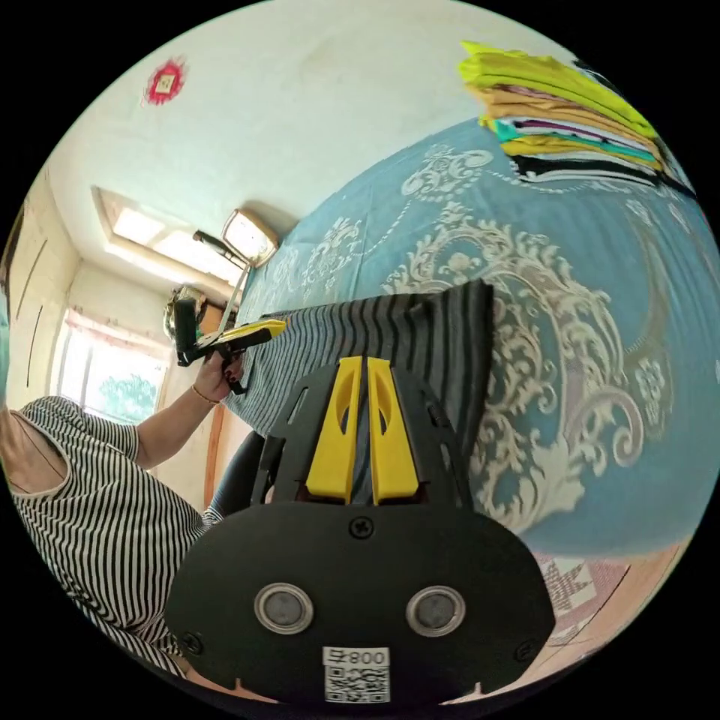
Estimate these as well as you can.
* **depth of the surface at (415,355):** 26.2 centimetres.
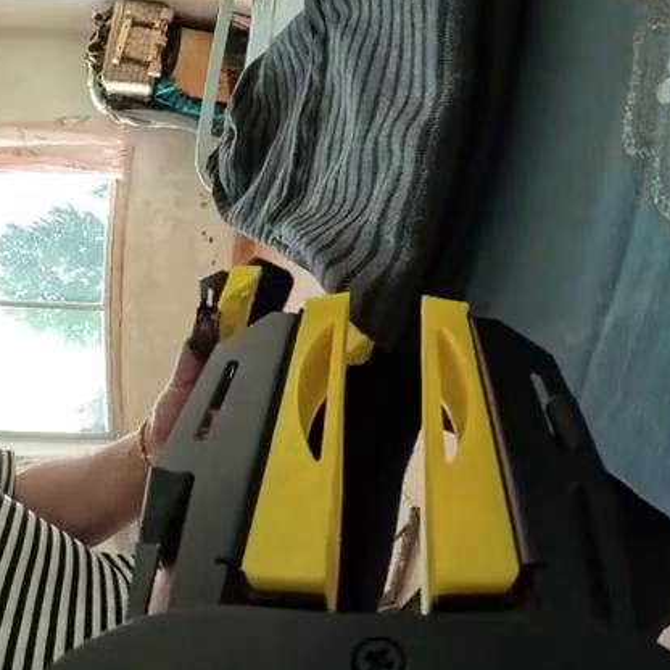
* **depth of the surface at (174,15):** 210.5 centimetres.
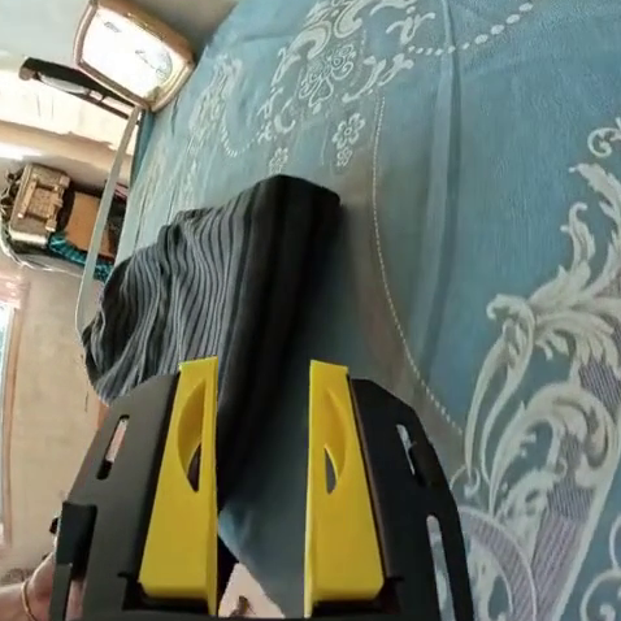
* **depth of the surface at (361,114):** 30.1 centimetres.
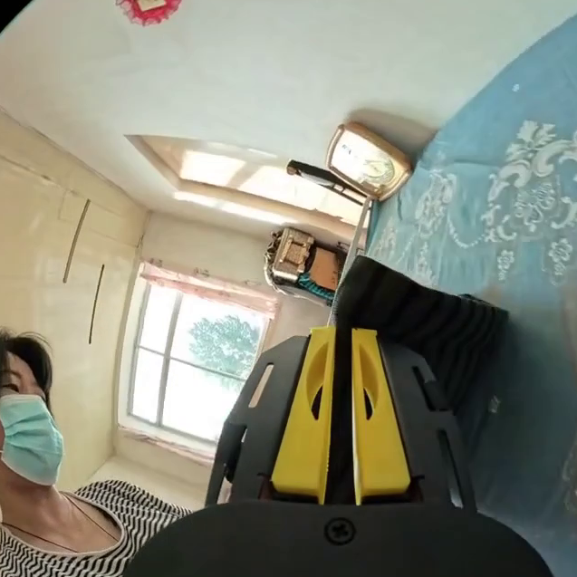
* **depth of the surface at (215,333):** 367.9 centimetres.
